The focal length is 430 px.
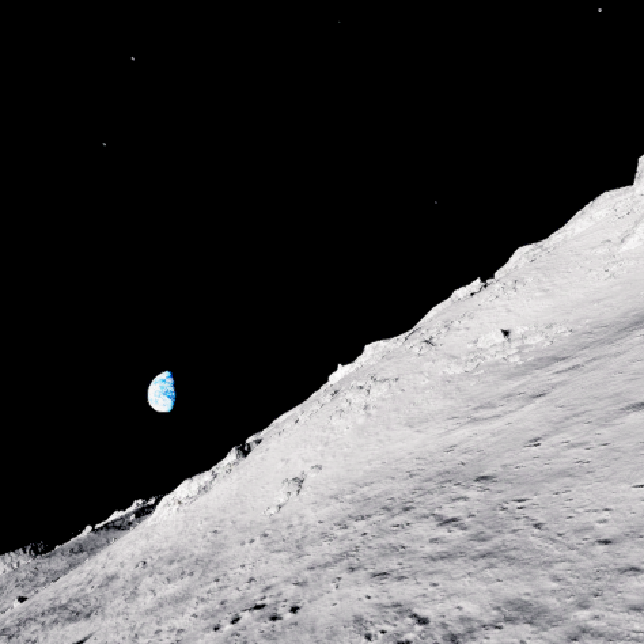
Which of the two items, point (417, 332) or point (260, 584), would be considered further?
point (417, 332)

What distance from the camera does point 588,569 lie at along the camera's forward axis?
10348 mm

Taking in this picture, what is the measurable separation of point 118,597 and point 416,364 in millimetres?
30209

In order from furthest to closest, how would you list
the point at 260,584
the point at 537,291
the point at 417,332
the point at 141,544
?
the point at 417,332 → the point at 141,544 → the point at 537,291 → the point at 260,584

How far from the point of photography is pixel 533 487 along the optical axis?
597 inches

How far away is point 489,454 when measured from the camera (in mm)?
20204

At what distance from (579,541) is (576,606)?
2.17 m

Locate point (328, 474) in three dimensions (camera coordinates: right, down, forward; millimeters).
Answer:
(616, 11486, 34225)

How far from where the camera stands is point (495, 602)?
11.1 meters

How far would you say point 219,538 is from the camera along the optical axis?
3498cm

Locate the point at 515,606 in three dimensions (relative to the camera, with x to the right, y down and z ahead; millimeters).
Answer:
(4601, 6656, 10597)

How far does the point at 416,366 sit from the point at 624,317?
18.8 m

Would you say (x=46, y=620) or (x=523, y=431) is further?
(x=46, y=620)

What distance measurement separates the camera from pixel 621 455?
13797 mm

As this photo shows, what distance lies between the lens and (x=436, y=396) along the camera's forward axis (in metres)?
35.4

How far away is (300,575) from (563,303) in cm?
3318

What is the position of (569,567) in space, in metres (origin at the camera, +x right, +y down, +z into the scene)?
(6.06, 5.92, 10.76)

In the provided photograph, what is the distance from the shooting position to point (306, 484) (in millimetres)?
34913

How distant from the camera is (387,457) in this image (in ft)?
100

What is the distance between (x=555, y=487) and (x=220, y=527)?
29863 mm

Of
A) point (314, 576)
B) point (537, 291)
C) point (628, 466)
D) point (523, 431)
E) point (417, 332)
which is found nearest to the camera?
point (628, 466)

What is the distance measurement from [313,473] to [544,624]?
27.1 m
